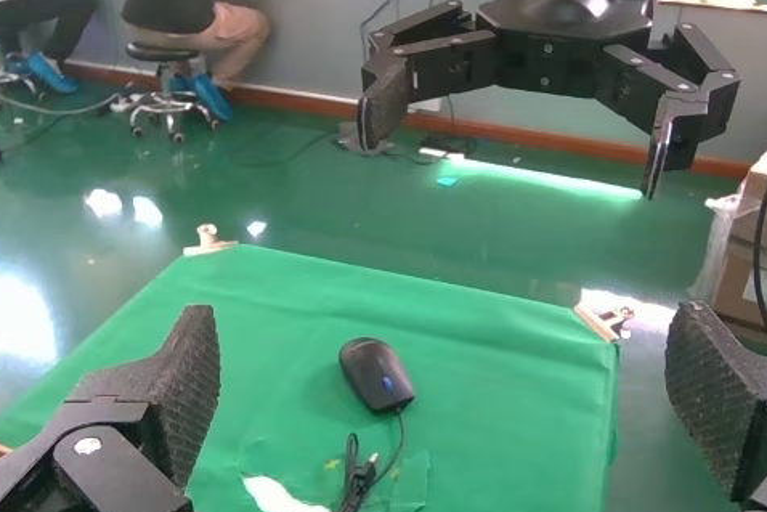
Depth to the mouse, please. Use inches. Answer: Roughly 28.7 inches.
Determine the physical width of the mouse. Use inches. Answer: Roughly 2.4 inches.
